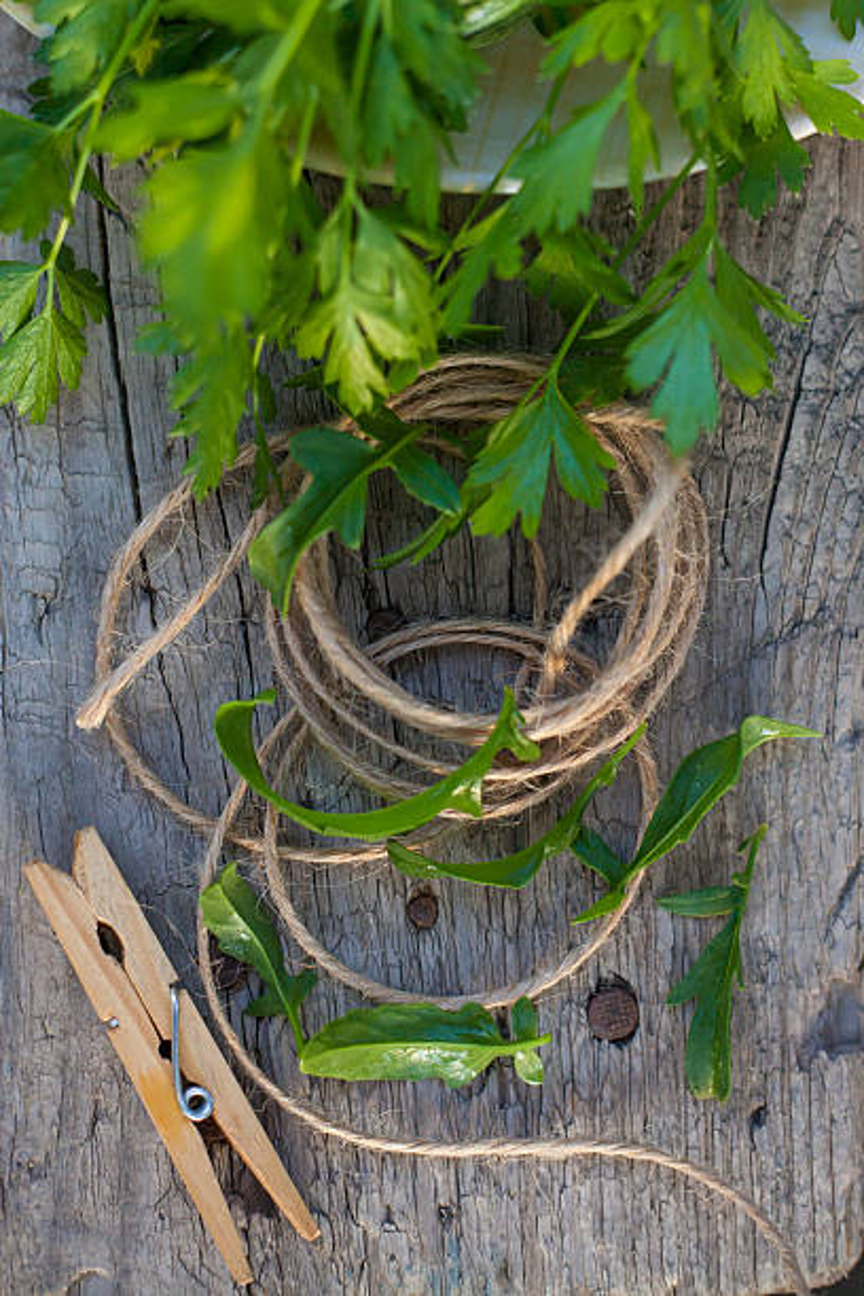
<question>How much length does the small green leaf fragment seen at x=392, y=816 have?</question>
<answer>4.5 centimetres.</answer>
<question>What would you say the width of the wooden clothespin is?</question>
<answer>1.4 centimetres.</answer>
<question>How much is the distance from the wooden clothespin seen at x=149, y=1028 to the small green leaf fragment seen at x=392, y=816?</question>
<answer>5.5 centimetres.</answer>
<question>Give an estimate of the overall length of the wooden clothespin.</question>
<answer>7.6 centimetres.</answer>
